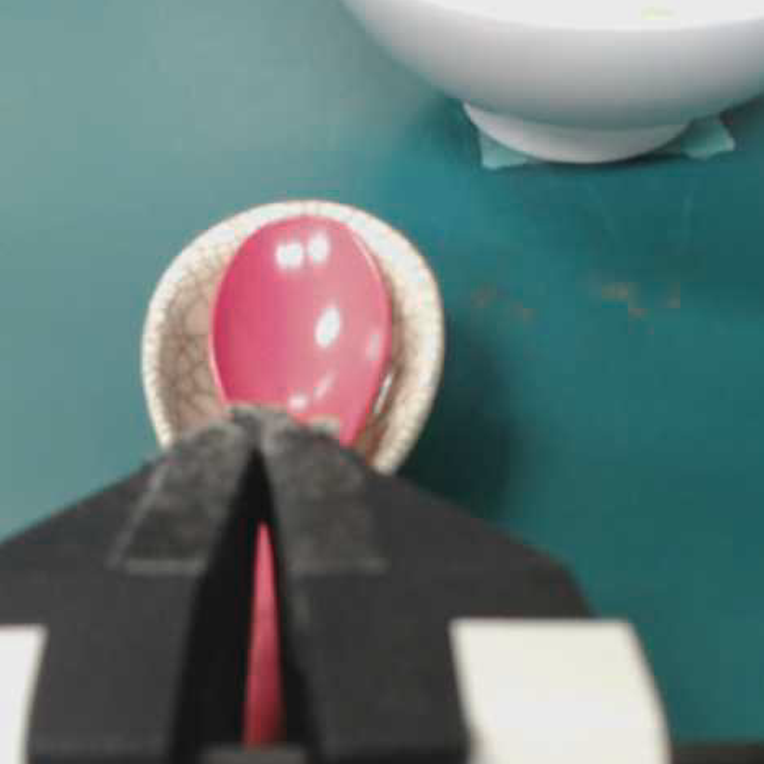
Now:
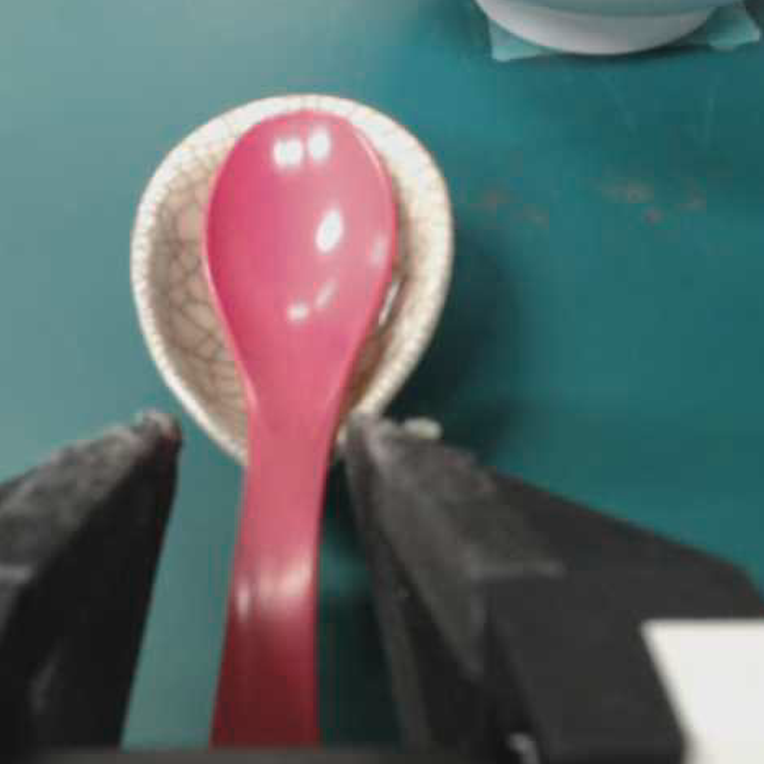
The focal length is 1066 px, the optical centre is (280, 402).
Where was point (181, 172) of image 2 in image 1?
[189, 272]
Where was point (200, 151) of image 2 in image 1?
[208, 252]
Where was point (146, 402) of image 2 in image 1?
hidden
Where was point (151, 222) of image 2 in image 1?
[161, 317]
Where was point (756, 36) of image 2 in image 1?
[730, 146]
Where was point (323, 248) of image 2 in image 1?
[322, 342]
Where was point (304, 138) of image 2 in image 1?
[304, 241]
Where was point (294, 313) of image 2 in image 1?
[294, 403]
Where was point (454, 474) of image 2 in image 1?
on the gripper
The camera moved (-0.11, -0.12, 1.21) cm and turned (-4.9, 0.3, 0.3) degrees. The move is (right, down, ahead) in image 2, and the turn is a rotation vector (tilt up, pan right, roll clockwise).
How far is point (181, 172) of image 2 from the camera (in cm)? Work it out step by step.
Match in image 1: (189, 272)
Lens distortion: small
Corrected for the turn = (189, 272) rotated by (4.9, -0.3, -0.3) degrees = (181, 179)
Disparity in y = 179 - 172 = 7 px, too small to triangulate
Depth by eye: about 21.5 cm
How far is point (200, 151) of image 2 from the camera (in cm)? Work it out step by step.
Match in image 1: (208, 252)
Lens distortion: small
Corrected for the turn = (208, 252) rotated by (4.9, -0.3, -0.3) degrees = (200, 158)
Disparity in y = 158 - 151 = 7 px, too small to triangulate
Depth by eye: about 21.8 cm
